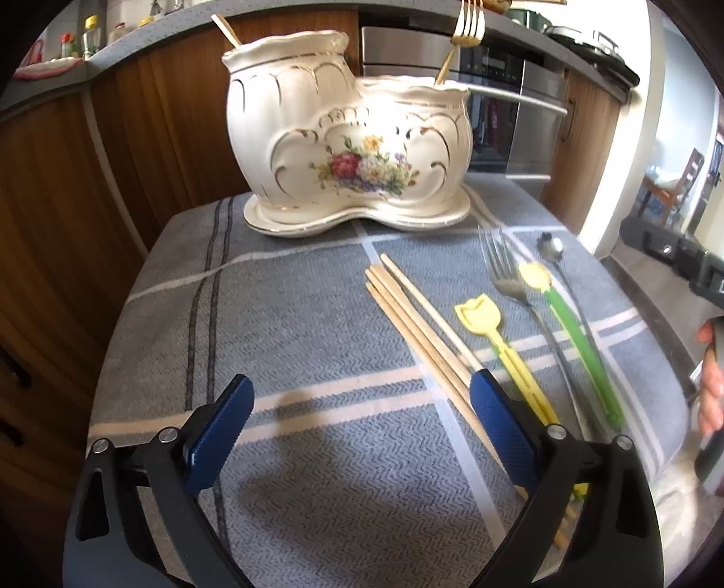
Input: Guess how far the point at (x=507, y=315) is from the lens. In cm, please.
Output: Approximately 15.9 cm.
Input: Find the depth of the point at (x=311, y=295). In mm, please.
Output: Looks like 174 mm.
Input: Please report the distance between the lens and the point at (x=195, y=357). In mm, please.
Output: Roughly 142 mm from the viewpoint.
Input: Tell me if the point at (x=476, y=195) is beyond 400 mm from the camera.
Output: no
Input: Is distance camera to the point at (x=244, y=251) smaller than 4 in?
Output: no
